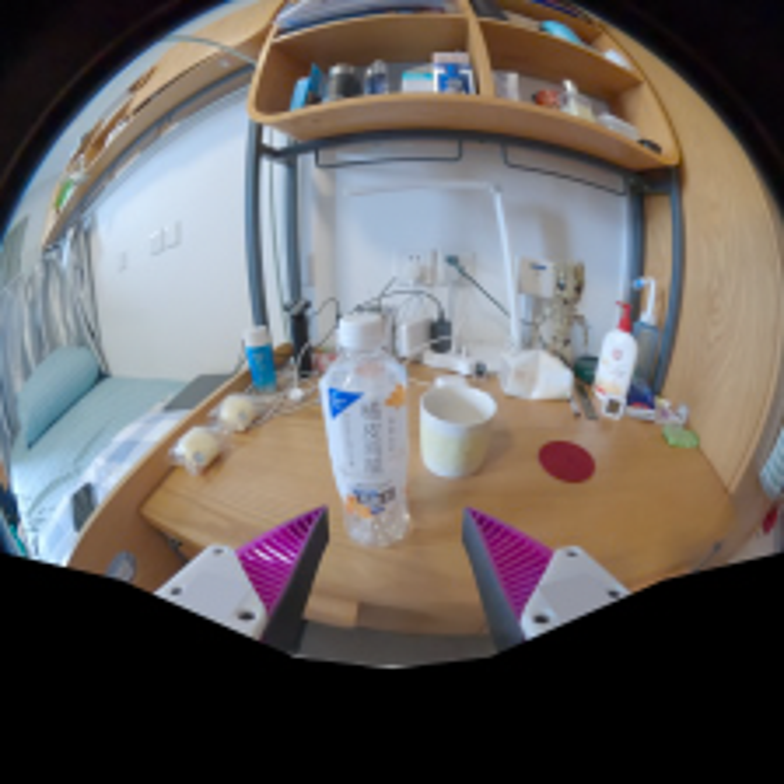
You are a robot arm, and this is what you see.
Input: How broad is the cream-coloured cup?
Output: about 71 millimeters
